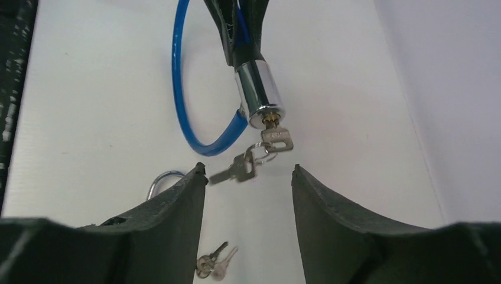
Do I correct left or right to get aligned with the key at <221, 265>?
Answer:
left
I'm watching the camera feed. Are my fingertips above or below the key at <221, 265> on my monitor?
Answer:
Above.
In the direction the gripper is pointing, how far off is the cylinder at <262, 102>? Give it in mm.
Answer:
32
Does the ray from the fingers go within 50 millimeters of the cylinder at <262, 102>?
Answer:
Yes.
